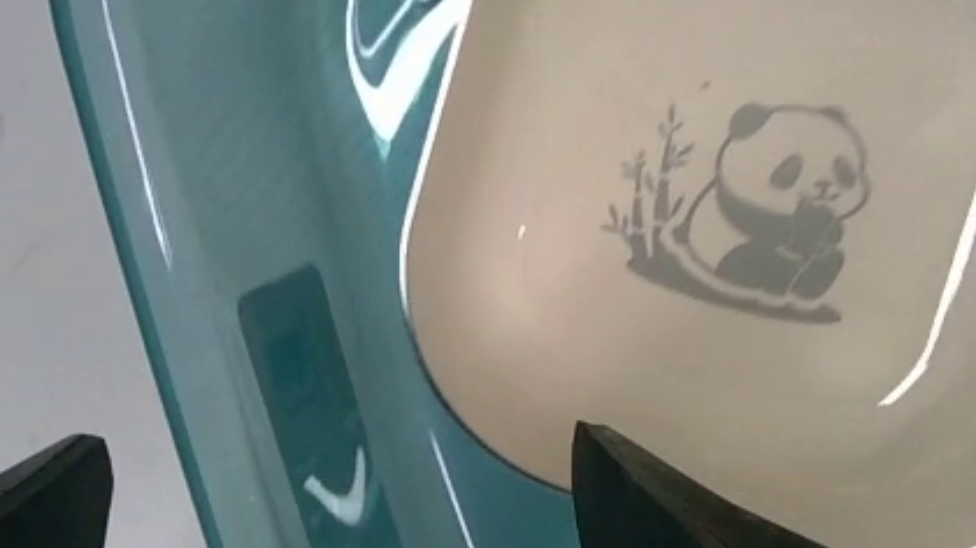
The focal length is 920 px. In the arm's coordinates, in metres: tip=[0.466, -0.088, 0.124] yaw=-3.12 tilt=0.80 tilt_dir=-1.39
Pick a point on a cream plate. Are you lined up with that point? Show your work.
Cream plate: pixel (763, 212)
Going straight down, the gripper lands at: (413, 374)
Error right in the picture ≈ 0.087 m
Error up in the picture ≈ 0.040 m
Picture right, in the arm's axes = (cos(yaw), sin(yaw)) = (cos(-3.12), sin(-3.12)) = (-1.000, -0.022)
Picture up, in the arm's axes = (-sin(yaw), cos(yaw)) = (0.022, -1.000)
Move = error right · picture right + error up · picture up = 0.087 · (-1.000, -0.022) + 0.040 · (0.022, -1.000) = (-0.086, -0.042) m
Goal = tip + move = (0.466, -0.088) + (-0.086, -0.042) = (0.380, -0.130) m
Length of the move = √((-0.086)² + (-0.042)²) = 0.096 m
Lined up (within 0.02 m)? 0.096 ≥ 0.02, so no
